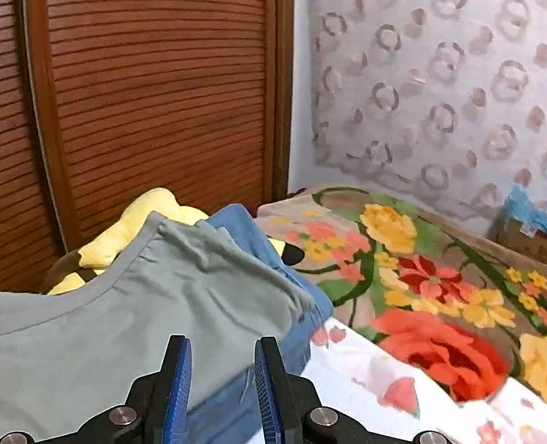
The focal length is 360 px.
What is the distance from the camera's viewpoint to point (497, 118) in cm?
149.6

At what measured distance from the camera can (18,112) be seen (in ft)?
1.892

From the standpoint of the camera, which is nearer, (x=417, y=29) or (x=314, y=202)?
(x=314, y=202)

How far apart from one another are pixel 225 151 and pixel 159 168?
0.254 metres

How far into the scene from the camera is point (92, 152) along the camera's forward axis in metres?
0.739

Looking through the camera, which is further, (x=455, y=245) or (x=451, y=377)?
(x=455, y=245)

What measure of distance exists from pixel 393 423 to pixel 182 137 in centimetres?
86.1

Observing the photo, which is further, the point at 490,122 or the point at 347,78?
the point at 347,78

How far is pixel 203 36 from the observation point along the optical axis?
88.7 centimetres

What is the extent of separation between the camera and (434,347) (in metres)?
0.691

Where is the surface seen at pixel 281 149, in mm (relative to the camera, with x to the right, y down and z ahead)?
(35, -287, 1444)

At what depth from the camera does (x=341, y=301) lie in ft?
2.617

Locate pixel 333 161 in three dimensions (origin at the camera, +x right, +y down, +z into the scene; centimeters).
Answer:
(36.3, -36.2, 217.6)

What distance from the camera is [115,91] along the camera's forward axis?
737mm

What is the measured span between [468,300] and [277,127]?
2.849 ft

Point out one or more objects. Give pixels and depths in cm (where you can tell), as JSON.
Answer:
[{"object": "blue garment", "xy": [208, 420]}, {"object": "small box", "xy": [527, 232], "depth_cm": 137.6}, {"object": "floral blanket", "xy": [460, 314], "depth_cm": 80.2}]

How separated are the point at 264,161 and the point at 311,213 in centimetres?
29.6

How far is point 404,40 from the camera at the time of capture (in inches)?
64.39
